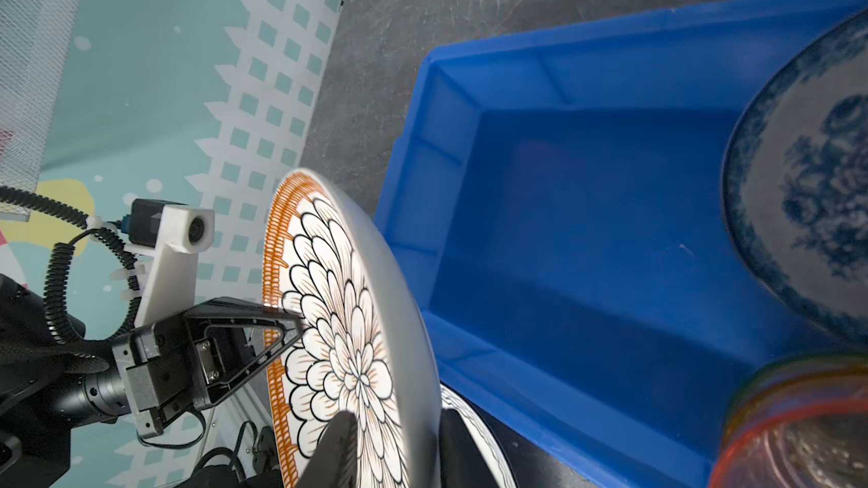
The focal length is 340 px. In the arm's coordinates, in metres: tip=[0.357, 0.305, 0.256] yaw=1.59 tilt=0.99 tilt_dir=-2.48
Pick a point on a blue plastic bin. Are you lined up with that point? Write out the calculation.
Blue plastic bin: pixel (602, 319)
Where the gripper would land if lowered vertically: (601, 373)
Offset right in the picture ≈ 0.007 m
Offset up in the picture ≈ 0.038 m
Picture right, in the arm's axes = (cos(yaw), sin(yaw)) = (cos(1.59), sin(1.59)) = (-0.019, 1.000)
Picture up, in the arm's axes = (-sin(yaw), cos(yaw)) = (-1.000, -0.019)
Move = offset right × picture right + offset up × picture up = 0.007 × (-0.019, 1.000) + 0.038 × (-1.000, -0.019) = (-0.038, 0.006) m
Goal = tip + move = (0.357, 0.305) + (-0.038, 0.006) = (0.319, 0.311) m
Length of the move = √((-0.038)² + 0.006²) = 0.038 m
Lined up (within 0.02 m)? 0.038 ≥ 0.02, so no
